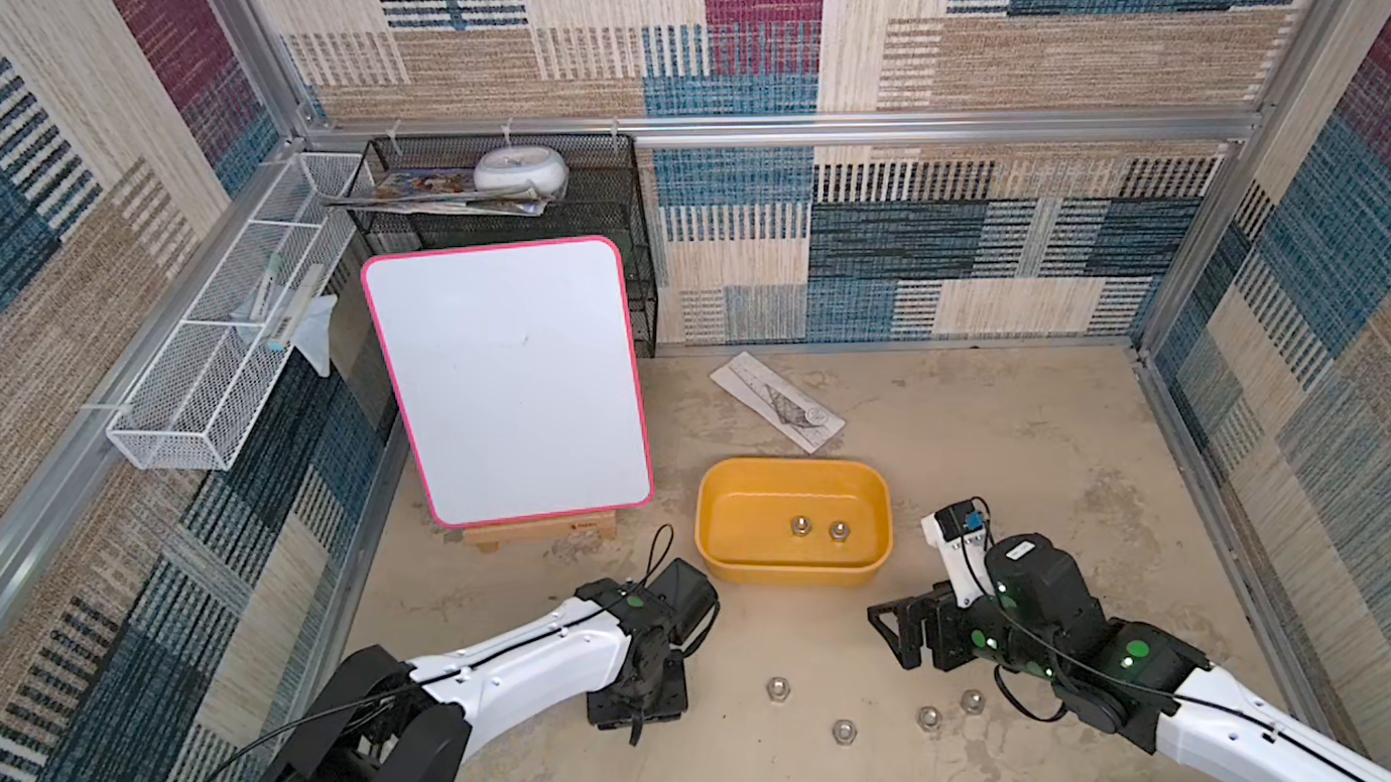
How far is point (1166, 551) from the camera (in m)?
0.998
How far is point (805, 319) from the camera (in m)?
1.227
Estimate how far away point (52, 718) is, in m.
0.616
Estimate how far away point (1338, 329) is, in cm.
86.9
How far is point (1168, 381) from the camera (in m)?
1.220
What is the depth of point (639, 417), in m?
0.931
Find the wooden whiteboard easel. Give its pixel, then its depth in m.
(493, 538), 0.991 m
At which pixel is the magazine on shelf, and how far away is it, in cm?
(426, 190), 93.1 cm
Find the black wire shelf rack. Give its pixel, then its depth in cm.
(603, 162), 92.6 cm
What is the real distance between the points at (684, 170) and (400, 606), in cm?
66.7
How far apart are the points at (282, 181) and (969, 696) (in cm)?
98.5
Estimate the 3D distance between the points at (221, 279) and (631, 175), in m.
0.466
